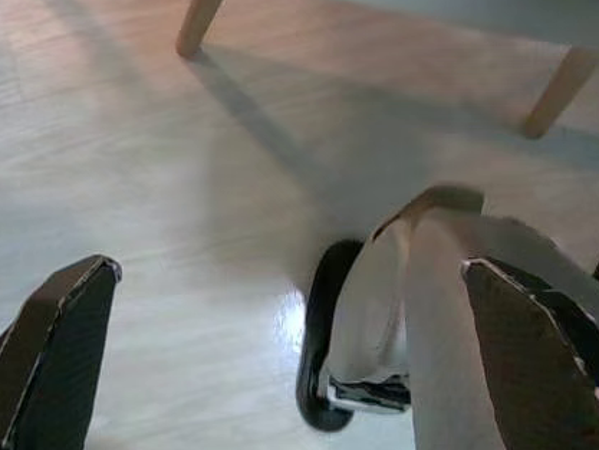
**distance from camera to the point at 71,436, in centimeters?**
8.4 cm

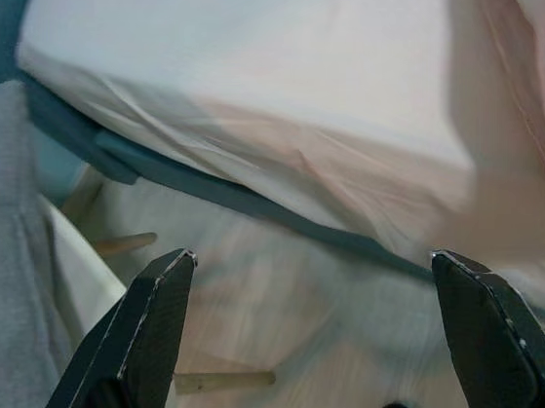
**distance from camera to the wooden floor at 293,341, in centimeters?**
69.4 cm

